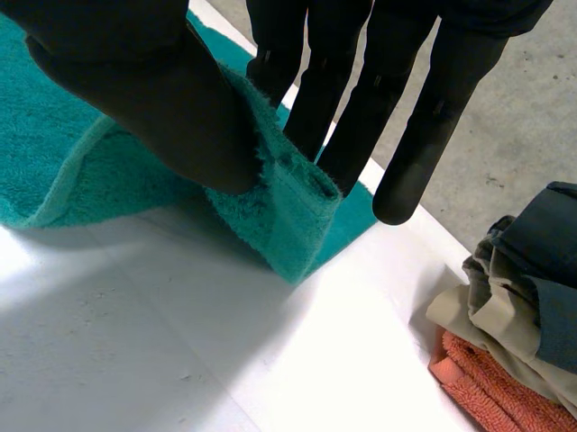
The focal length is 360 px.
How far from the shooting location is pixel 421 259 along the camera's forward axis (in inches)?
16.12

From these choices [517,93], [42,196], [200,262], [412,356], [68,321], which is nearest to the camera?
[68,321]

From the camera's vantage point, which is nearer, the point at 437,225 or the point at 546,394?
the point at 546,394

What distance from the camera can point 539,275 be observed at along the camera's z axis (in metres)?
0.221

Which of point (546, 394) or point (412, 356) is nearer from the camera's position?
point (546, 394)

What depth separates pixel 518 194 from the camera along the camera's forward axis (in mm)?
556

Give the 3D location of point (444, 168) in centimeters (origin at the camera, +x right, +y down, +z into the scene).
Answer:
(26.7, -7.4, 59.2)

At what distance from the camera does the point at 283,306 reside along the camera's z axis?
0.207 meters

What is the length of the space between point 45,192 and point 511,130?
0.604 meters

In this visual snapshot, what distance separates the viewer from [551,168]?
530 millimetres

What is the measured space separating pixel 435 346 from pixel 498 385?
56 millimetres

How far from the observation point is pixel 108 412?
0.117 meters

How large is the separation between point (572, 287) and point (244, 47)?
583 mm

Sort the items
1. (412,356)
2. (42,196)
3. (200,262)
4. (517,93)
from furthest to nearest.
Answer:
(517,93), (412,356), (200,262), (42,196)

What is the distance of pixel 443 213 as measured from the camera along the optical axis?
2.004 ft

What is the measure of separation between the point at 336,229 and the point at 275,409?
181mm

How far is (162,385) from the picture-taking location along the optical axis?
13.4 centimetres

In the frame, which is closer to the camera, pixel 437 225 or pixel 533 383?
pixel 533 383

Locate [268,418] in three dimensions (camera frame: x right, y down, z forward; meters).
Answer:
(-0.007, 0.088, 0.152)

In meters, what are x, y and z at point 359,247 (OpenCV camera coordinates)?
(0.067, 0.031, 0.325)

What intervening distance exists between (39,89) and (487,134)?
0.581 m

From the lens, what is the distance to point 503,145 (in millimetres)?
548

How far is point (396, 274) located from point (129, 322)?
25.5 cm
